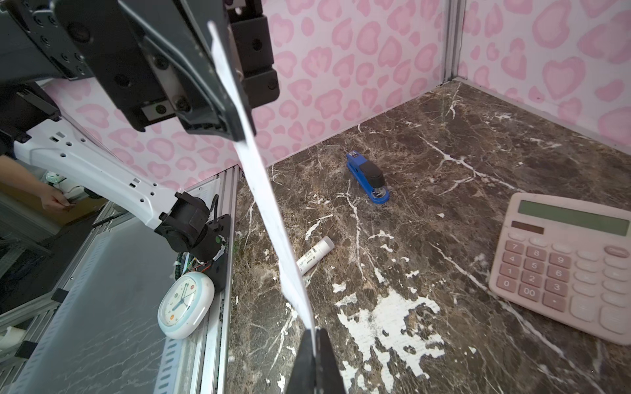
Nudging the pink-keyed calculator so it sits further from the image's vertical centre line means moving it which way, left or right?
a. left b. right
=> b
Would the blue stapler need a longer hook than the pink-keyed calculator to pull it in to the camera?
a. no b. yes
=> b
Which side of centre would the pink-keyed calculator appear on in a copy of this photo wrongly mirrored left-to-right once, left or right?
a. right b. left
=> b
